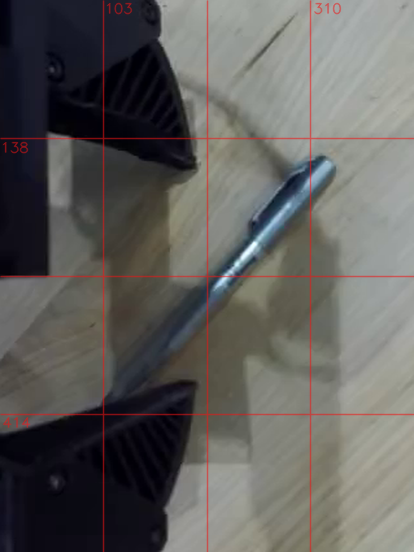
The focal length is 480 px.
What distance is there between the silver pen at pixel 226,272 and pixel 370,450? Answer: about 94 millimetres
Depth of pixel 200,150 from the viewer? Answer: about 209 millimetres
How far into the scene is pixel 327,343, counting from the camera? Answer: about 197 millimetres
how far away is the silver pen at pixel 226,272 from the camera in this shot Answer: about 200 millimetres
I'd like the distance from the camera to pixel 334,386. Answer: about 196 millimetres
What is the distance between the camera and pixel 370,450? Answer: about 193 millimetres
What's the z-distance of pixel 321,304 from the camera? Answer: about 198 millimetres
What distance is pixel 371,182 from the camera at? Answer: about 195 millimetres
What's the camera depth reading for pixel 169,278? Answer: about 210 millimetres
